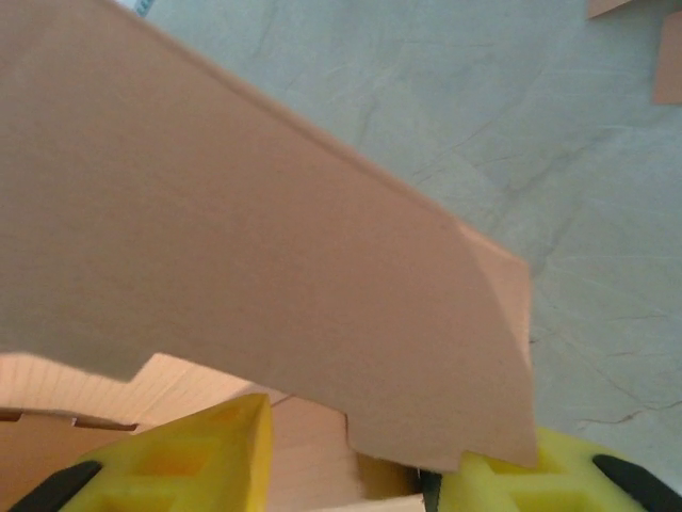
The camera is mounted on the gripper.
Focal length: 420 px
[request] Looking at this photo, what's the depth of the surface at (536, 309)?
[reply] 22.3 cm
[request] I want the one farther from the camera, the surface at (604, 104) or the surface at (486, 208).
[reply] The surface at (486, 208)
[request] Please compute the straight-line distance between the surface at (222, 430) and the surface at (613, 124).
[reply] 21.0 cm
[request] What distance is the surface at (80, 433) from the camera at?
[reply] 17.8 cm
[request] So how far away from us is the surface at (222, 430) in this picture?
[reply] 7.3 cm
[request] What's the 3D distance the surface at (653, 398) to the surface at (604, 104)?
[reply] 13.9 cm
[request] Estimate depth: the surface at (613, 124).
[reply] 19.1 cm
